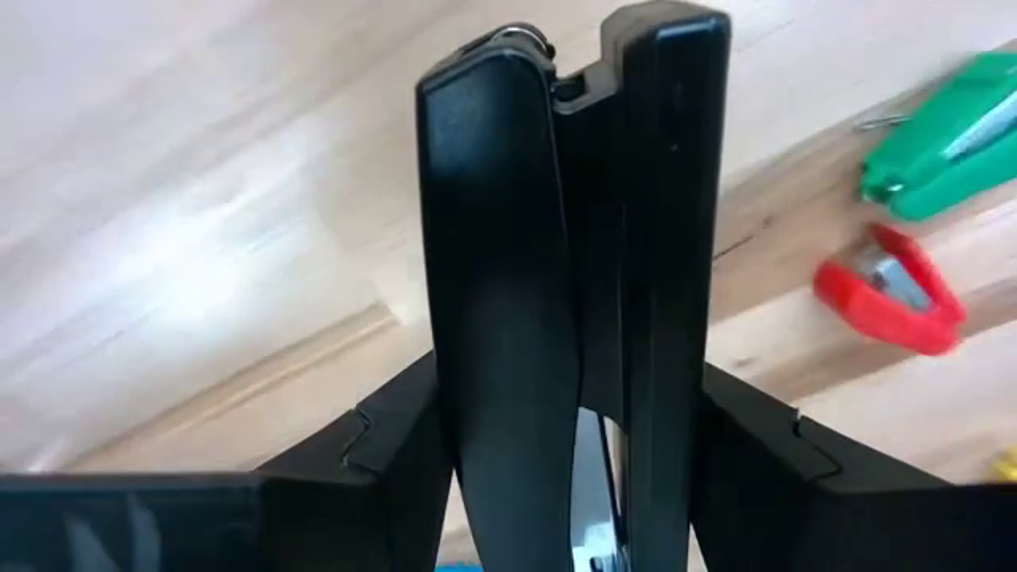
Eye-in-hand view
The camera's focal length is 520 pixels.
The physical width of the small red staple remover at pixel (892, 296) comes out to 2.6 cm.
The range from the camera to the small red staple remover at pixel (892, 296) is 13.5 cm.
